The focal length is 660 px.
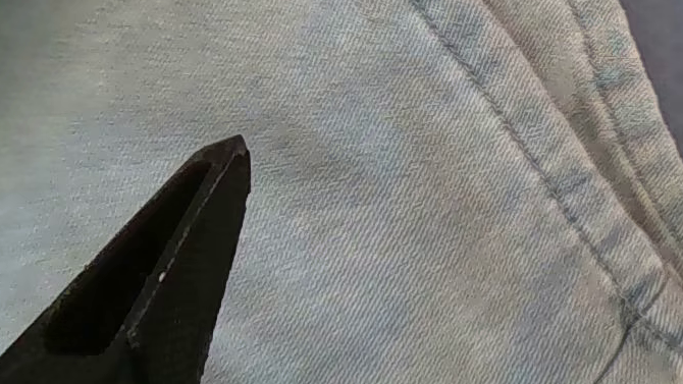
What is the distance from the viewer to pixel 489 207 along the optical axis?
0.19 meters

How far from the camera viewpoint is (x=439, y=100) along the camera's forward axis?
18.7cm

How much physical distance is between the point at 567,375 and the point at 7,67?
190 millimetres

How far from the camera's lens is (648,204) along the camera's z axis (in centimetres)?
18.9

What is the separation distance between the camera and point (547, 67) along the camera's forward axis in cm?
18.3

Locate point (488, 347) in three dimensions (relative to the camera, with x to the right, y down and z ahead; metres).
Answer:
(0.045, 0.048, 0.197)

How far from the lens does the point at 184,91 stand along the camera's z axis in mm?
197

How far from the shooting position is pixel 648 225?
0.626 ft

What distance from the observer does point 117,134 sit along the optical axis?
202 millimetres

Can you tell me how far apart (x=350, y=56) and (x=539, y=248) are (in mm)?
79

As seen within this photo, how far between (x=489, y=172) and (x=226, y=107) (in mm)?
79

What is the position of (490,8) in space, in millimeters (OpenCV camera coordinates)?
(43, -53, 184)

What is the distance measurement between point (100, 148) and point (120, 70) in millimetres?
23

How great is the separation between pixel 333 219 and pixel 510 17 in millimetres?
78

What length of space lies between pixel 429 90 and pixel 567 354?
0.301 feet

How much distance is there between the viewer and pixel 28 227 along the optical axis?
210 mm

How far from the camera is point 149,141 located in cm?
20.1

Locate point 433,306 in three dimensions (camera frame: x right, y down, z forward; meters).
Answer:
(0.028, 0.034, 0.195)
